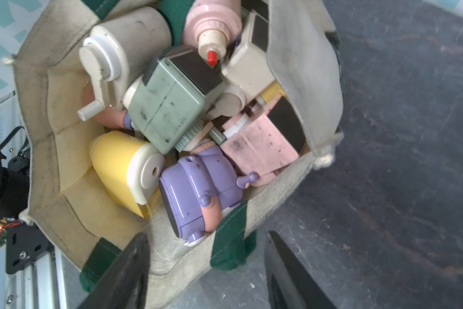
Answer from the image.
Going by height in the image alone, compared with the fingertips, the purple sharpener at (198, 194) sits higher.
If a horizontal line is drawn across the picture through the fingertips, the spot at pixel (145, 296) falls below it.
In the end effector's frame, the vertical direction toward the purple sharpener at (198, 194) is down.
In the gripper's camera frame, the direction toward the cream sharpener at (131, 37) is up.
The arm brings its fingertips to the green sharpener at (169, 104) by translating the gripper 3 centimetres to the left, 2 centimetres up and 11 centimetres forward.
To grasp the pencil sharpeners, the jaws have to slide left.
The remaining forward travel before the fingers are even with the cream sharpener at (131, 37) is 13 centimetres.
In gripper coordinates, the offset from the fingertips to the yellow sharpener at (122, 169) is 8 centimetres to the left, 4 centimetres down and 11 centimetres forward.
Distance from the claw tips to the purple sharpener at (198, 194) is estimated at 11 centimetres.
